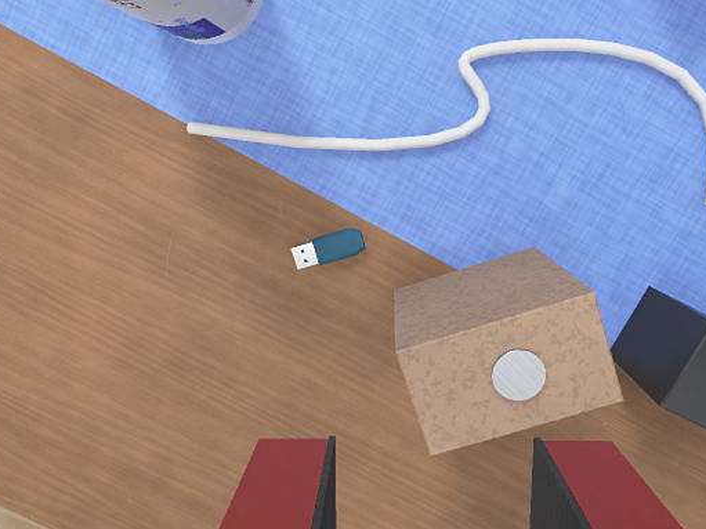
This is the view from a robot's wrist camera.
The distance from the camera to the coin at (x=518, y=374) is 21.6cm.
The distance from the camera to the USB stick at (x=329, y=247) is 29.9cm.
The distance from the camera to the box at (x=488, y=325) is 21.5cm.
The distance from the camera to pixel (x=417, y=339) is 22.5cm.
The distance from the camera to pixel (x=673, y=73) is 27.1cm.
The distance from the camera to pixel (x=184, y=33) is 25.9cm.
